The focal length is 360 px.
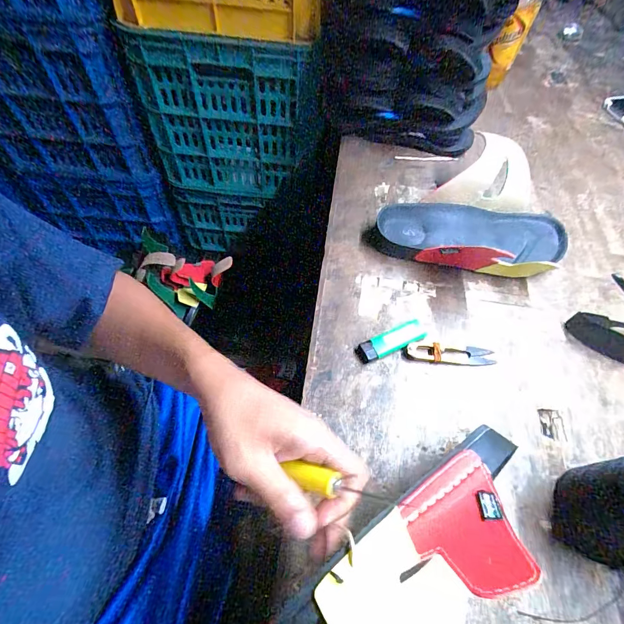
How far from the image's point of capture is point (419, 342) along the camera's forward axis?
0.40m

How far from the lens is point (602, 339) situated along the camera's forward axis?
16.05 inches

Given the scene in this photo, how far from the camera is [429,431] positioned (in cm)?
35.6

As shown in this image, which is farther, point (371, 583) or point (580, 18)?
point (580, 18)

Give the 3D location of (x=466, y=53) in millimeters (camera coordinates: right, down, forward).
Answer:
(196, -329, 454)

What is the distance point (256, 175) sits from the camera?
77.6 centimetres

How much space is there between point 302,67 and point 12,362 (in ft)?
1.83

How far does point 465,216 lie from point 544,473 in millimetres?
316

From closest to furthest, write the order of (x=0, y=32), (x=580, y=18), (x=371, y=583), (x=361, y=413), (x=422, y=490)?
(x=371, y=583) < (x=422, y=490) < (x=361, y=413) < (x=0, y=32) < (x=580, y=18)

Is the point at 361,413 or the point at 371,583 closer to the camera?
the point at 371,583

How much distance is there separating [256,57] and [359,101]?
0.597 feet

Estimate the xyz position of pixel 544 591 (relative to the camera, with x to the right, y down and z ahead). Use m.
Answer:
(0.190, 0.229, 0.292)

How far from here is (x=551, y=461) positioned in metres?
0.35

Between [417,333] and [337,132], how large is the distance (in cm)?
43.8

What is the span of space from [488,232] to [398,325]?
0.20 meters

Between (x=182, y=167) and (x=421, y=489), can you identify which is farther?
(x=182, y=167)

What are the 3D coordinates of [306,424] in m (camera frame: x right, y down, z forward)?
(-0.004, 0.079, 0.249)

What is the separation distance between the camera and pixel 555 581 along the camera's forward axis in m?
0.30

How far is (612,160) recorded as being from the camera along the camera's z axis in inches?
23.21

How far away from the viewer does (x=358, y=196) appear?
1.741 ft

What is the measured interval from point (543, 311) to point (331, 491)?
36.1 centimetres

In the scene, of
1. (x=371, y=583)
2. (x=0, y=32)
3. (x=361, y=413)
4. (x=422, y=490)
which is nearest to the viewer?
(x=371, y=583)

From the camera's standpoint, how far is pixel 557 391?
0.38 meters
